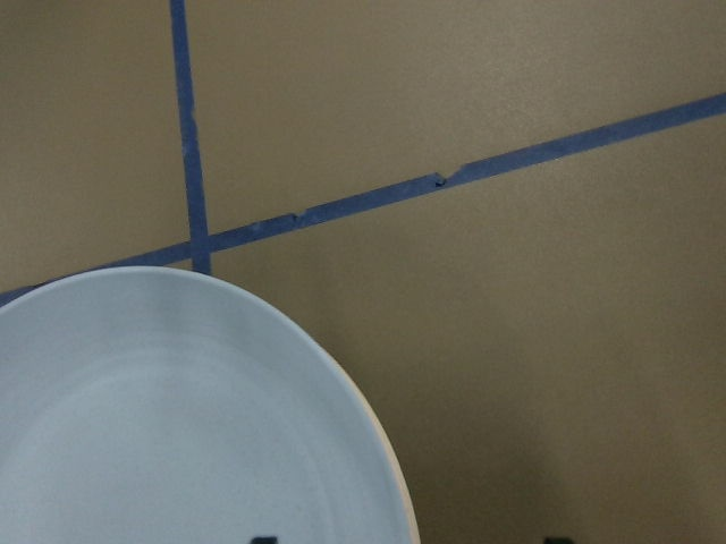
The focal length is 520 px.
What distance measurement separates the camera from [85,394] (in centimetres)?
23.4

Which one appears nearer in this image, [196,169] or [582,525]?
[582,525]

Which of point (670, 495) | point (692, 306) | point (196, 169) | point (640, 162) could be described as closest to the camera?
point (670, 495)

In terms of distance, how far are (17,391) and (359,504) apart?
0.156m

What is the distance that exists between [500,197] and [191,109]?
187 mm

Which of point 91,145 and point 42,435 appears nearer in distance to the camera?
point 42,435

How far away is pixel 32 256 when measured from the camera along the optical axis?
0.978ft

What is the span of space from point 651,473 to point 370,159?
0.186m

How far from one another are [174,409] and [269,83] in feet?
0.611

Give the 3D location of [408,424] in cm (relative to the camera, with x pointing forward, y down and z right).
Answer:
(22.4, 6.6, 1.9)

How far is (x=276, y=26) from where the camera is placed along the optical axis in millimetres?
315

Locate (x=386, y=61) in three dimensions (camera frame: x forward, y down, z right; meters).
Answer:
(0.289, -0.115, 0.012)

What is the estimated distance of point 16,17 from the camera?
37.1 cm

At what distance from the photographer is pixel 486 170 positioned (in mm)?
254

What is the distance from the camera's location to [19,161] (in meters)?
0.324

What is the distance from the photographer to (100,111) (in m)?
0.325

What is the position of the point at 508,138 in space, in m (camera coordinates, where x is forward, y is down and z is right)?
(0.258, -0.065, 0.071)

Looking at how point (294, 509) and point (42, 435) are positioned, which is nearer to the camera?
point (294, 509)

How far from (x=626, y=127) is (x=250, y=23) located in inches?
8.78

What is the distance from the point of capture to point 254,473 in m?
0.213

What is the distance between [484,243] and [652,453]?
0.356 ft

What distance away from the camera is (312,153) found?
0.280 m

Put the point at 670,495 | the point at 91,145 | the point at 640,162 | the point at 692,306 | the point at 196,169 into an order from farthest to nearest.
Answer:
the point at 91,145, the point at 196,169, the point at 640,162, the point at 692,306, the point at 670,495
